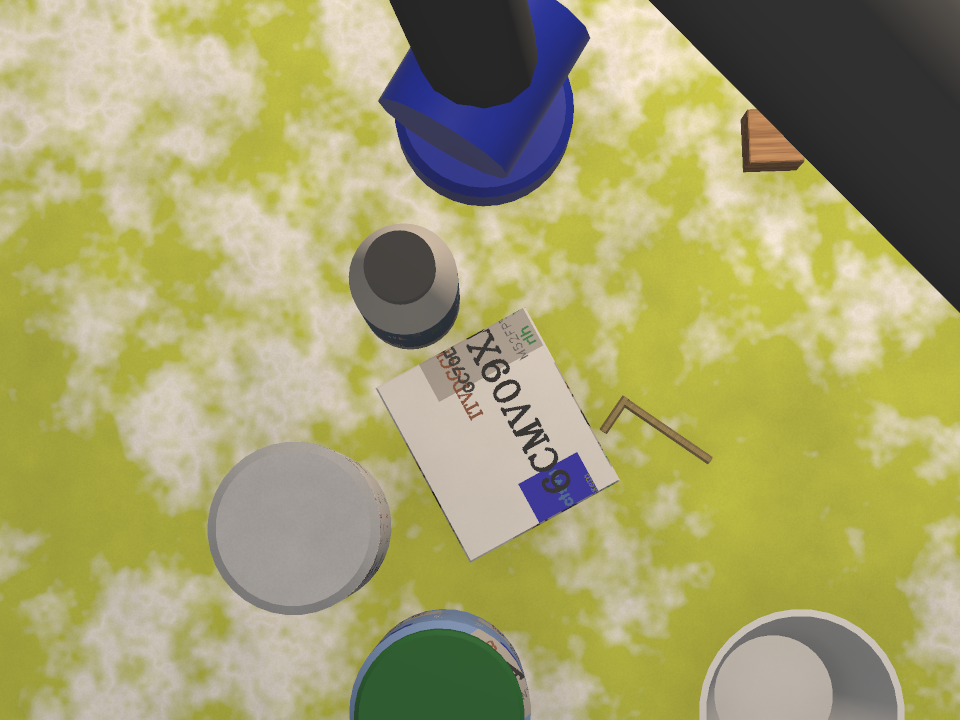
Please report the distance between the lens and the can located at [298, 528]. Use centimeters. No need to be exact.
84 centimeters

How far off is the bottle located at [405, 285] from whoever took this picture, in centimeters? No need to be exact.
82 centimeters

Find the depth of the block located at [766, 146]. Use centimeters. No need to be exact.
94 centimeters

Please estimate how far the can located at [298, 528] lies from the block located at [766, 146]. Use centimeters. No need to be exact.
29 centimeters

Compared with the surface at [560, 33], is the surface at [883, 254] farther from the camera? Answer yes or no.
yes

